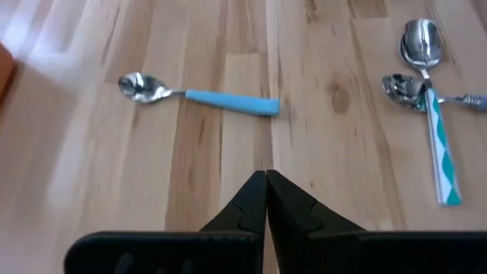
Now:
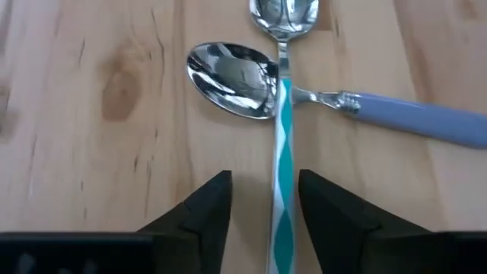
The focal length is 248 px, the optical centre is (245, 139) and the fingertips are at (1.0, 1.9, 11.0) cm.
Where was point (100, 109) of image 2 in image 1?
[332, 109]
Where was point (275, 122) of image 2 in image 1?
[429, 112]
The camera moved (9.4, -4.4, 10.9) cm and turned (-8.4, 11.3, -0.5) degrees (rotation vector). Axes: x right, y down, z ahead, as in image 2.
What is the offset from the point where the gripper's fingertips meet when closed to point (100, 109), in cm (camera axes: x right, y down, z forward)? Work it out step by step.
Match in image 1: (332, 109)
Lens distortion: small
Without the rotation = (332, 109) rotated by (8.4, -11.3, 0.5) degrees = (282, 74)
Parallax in x = 282 − 100 = 182 px
Pixels from centre = 282 − 245 = 37 px
Depth = (focal length × move right − pixels from centre × move ahead) / parallax = (248 × 9.4 − 37 × 10.9) / 182 = (2331.2 − 403.3) / 182 = 1927.9 / 182 = 10.6 cm
Right of the camera = (x − centre x) × depth / focal length = (100 − 245) × 10.6 / 248 = -6.2 cm
Down from the camera = (y − centre y) × depth / focal length = (109 − 139) × 10.6 / 248 = -1.3 cm
From the fingertips = (right, down, depth) − fingertips = (-6.2, -1.3, 10.6) − (1.0, 1.9, 11.0) = (-7.2, -3.2, -0.4) cm
Between the fingers? no
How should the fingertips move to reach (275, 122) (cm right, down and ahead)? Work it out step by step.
Match in image 1: (429, 112)
Lens distortion: small
Without the rotation = (429, 112) rotated by (8.4, -11.3, 0.5) degrees = (366, 81)
Parallax in x = 366 − 275 = 91 px
Pixels from centre = 366 − 245 = 121 px
Depth = (focal length × move right − pixels from centre × move ahead) / parallax = (248 × 9.4 − 121 × 10.9) / 91 = (2331.2 − 1318.9) / 91 = 1012.3 / 91 = 11.1 cm
Right of the camera = (x − centre x) × depth / focal length = (275 − 245) × 11.1 / 248 = 1.3 cm
Down from the camera = (y − centre y) × depth / focal length = (122 − 139) × 11.1 / 248 = -0.8 cm
From the fingertips = (right, down, depth) − fingertips = (1.3, -0.8, 11.1) − (1.0, 1.9, 11.0) = (0.3, -2.7, 0.1) cm
Between the fingers? no
